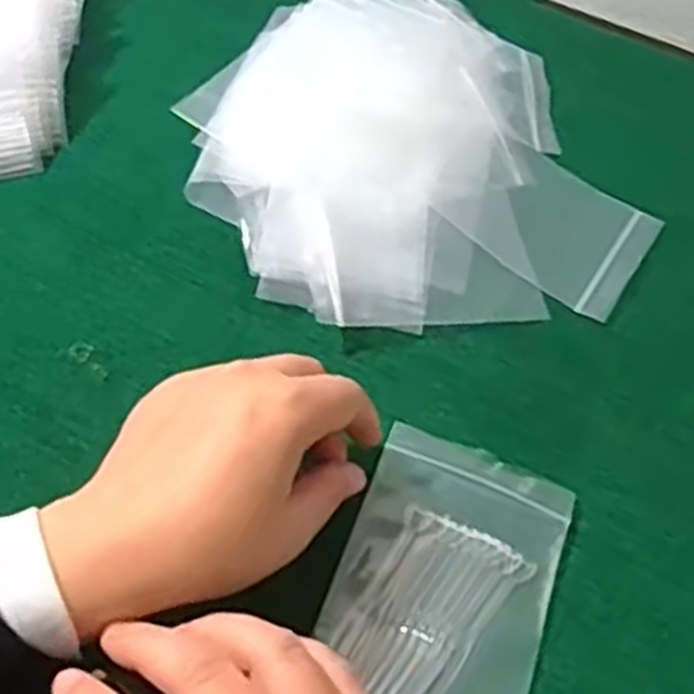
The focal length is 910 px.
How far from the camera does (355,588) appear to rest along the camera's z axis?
36.5 cm

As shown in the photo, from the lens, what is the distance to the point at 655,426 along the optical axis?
0.43m

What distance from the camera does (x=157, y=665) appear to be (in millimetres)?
265

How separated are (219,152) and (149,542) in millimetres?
239

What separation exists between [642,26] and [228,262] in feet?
1.09

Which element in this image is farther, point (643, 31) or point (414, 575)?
point (643, 31)

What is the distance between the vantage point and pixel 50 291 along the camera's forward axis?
42.2 cm

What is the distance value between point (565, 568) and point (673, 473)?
0.237 ft

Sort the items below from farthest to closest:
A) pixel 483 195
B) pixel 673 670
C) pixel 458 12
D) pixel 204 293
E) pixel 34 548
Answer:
pixel 458 12, pixel 483 195, pixel 204 293, pixel 673 670, pixel 34 548

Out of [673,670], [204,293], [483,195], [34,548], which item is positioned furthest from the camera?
[483,195]

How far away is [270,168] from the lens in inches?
17.91

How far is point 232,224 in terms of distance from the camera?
1.482 feet

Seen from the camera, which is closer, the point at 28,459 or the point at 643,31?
the point at 28,459

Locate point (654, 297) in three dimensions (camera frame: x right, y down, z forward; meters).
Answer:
(0.150, -0.025, 0.472)

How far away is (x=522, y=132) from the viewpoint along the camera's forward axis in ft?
1.69

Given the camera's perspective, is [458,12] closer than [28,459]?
No

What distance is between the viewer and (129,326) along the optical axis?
0.42 meters

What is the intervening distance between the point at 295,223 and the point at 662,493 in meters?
0.20

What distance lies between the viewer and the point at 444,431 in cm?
41.4

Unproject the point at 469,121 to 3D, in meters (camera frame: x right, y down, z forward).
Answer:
(0.066, -0.124, 0.503)

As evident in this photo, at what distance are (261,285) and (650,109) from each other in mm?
269

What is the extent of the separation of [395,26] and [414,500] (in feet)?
0.93

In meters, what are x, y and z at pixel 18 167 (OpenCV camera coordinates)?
(-0.171, -0.094, 0.453)
